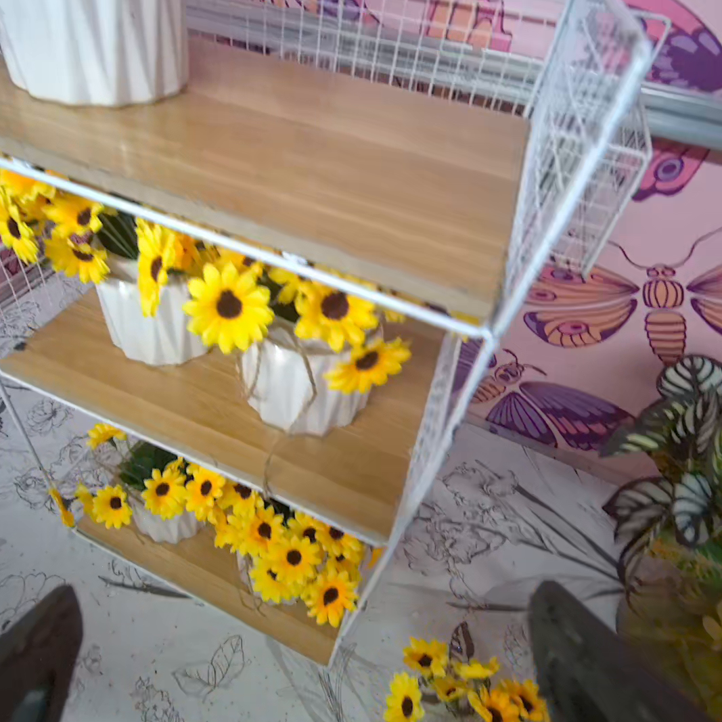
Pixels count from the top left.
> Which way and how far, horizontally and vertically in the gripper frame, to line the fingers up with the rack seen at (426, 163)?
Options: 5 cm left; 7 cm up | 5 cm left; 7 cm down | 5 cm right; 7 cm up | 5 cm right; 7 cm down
5 cm right; 7 cm up
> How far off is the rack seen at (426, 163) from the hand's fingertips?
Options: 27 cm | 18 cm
18 cm
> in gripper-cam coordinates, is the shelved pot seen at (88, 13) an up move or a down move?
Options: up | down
up
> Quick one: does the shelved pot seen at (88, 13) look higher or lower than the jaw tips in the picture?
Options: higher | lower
higher
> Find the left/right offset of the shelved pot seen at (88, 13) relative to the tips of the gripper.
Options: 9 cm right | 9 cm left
9 cm left
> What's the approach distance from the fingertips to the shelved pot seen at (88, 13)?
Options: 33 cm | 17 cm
17 cm
